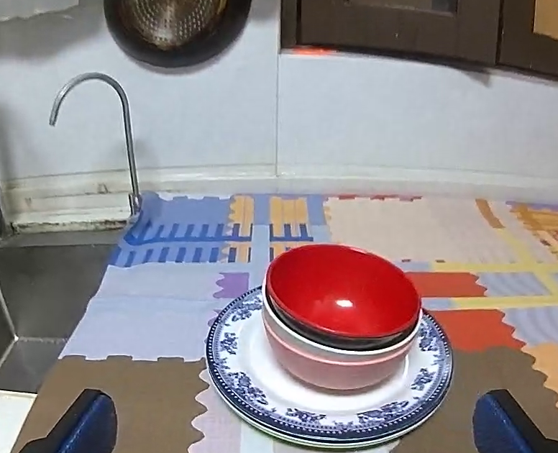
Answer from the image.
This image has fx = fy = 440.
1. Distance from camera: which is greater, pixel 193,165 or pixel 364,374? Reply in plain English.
Pixel 193,165 is further.
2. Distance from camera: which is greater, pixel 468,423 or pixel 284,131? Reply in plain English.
Pixel 284,131 is further.
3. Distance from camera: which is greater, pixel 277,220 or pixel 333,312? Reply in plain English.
Pixel 277,220 is further.
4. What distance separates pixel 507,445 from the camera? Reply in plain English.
Roughly 8.1cm.
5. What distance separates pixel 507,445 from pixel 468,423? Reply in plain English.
Around 27.6cm.
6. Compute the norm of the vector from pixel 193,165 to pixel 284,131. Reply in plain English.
Roughly 16.1cm in a straight line.
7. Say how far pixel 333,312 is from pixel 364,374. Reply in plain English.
Just about 7.4cm.
